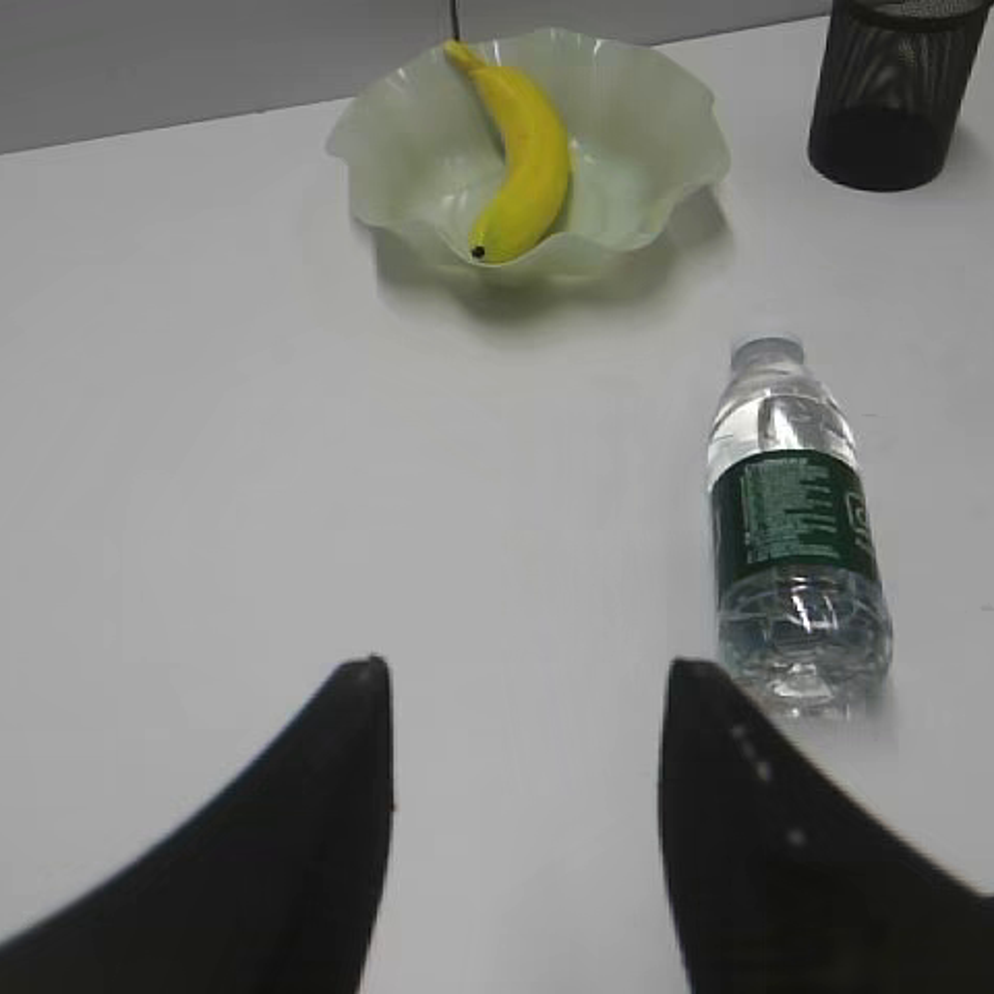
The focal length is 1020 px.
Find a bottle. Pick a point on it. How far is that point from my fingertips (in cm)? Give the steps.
Where the fingertips would meet: at (525, 759), depth: about 12.0 cm
Bottle: at (802, 609), depth: about 34.9 cm
Ahead = object depth - fingertip depth = 34.9 - 12.0 = 22.9 cm
Right of the fingertips: about 10.0 cm
Down from the fingertips: about 1.6 cm
Distance = sqrt(ahead^2 + right^2 + down^2) = sqrt(22.9^2 + 10.0^2 + 1.6^2) = 25.0 cm
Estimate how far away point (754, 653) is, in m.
0.36
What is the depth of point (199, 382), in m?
0.52
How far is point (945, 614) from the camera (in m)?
0.40
